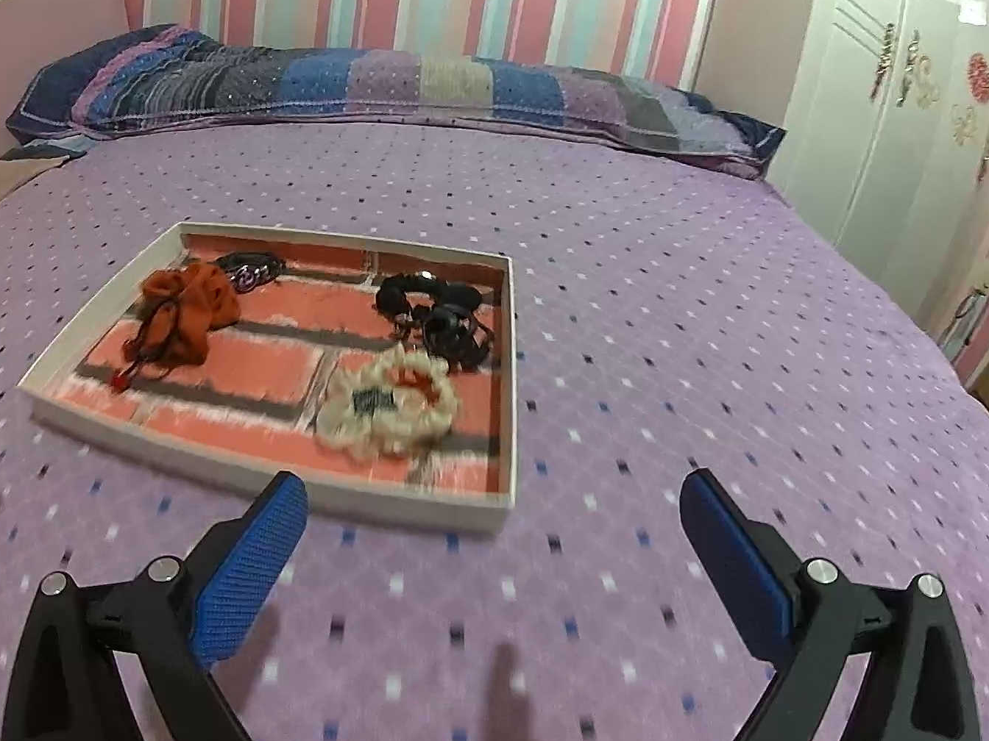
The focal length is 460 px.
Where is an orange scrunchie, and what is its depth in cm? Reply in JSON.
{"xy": [209, 303], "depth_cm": 27.5}
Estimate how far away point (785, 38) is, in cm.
88.0
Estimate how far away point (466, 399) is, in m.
0.29
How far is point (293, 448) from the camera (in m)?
0.24
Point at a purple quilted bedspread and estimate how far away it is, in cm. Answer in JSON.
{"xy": [687, 323], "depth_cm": 41.2}
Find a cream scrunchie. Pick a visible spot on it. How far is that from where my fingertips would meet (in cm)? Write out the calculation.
Where the fingertips would meet: pixel (492, 473), depth ≈ 12.9 cm
Cream scrunchie: pixel (369, 415), depth ≈ 24.8 cm
Ahead = object depth − fingertip depth = 24.8 − 12.9 = 11.9 cm
Right of the fingertips ≈ -6.8 cm
Down from the fingertips ≈ 0.2 cm
Distance = √(ahead² + right² + down²) = √(11.9² + (-6.8)² + 0.2²) = 13.7 cm
